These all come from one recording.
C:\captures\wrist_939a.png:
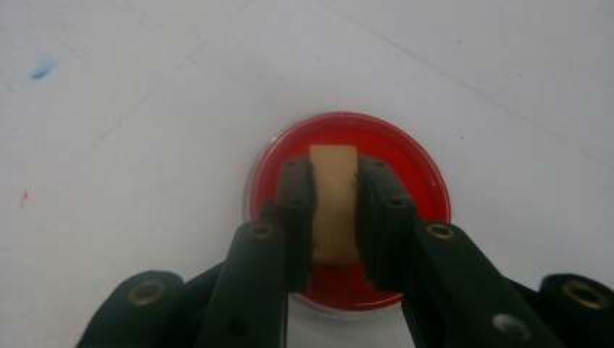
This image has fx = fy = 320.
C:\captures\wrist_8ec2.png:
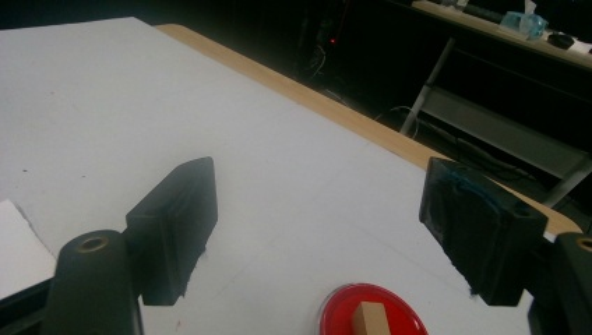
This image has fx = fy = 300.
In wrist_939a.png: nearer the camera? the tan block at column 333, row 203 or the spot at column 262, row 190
the tan block at column 333, row 203

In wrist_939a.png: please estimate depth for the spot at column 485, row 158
roughly 5.8 inches

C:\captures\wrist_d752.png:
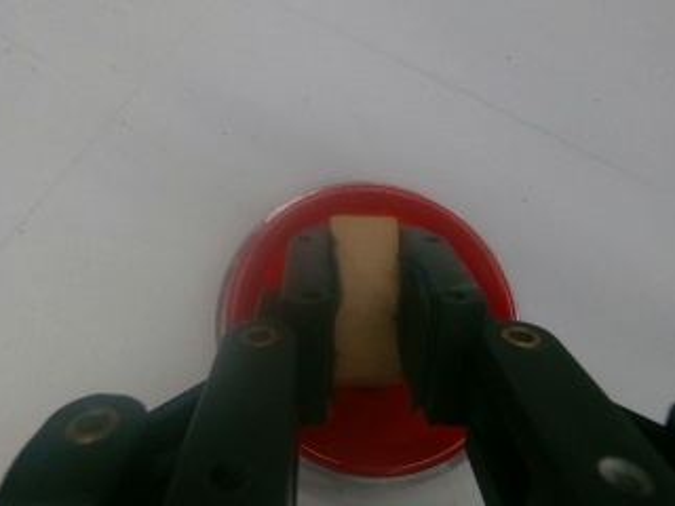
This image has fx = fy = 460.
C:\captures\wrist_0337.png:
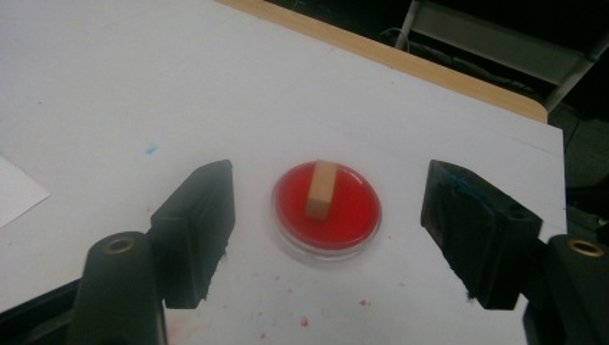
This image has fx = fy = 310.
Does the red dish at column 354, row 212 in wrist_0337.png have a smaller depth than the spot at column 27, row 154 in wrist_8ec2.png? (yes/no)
yes

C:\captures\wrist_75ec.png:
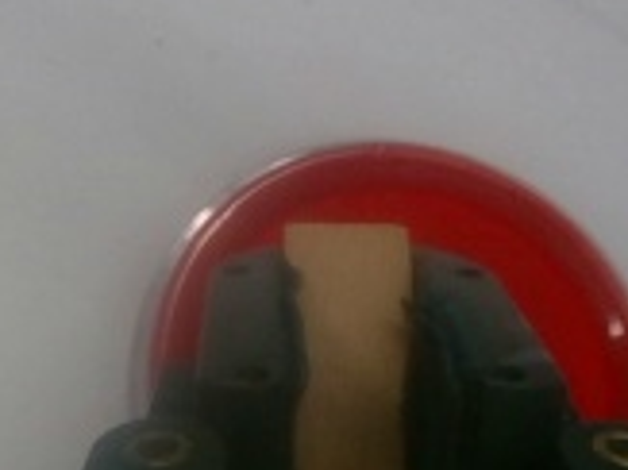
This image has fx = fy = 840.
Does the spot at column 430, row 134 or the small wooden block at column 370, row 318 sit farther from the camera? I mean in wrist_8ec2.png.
the spot at column 430, row 134

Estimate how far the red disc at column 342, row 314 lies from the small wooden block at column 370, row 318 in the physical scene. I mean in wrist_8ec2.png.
roughly 1.0 inches

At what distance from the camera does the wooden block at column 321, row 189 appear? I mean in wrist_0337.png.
roughly 7.9 inches

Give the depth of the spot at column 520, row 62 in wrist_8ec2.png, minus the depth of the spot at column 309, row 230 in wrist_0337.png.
26.3 inches

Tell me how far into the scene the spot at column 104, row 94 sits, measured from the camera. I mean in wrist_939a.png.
roughly 5.6 inches

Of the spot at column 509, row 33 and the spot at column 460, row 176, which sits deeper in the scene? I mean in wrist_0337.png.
the spot at column 509, row 33

